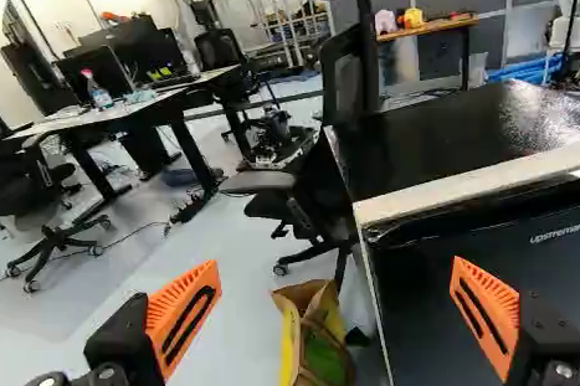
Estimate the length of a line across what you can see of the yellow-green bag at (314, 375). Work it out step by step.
Actual span ≈ 23.4 cm
Endpoints: (279, 377), (353, 373)
Span in pixels = √((353 - 279)² + (377 - 373)²) = 74 px
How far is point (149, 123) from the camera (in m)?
1.55
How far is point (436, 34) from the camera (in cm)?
277.4
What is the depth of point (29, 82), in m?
3.38
